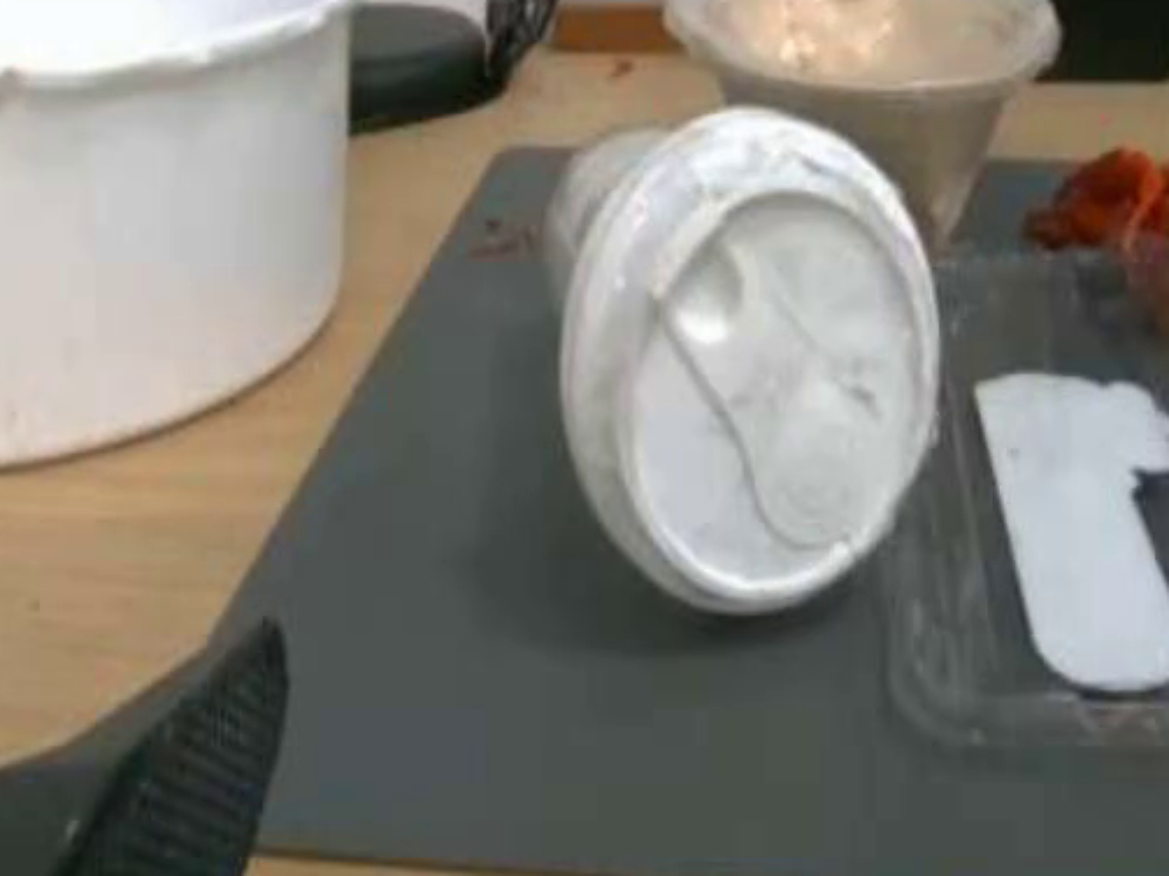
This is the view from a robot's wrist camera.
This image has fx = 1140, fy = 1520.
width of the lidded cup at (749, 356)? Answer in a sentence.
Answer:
I'd put it at 84mm.
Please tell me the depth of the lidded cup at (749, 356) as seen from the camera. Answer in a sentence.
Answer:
Its depth is about 243mm.
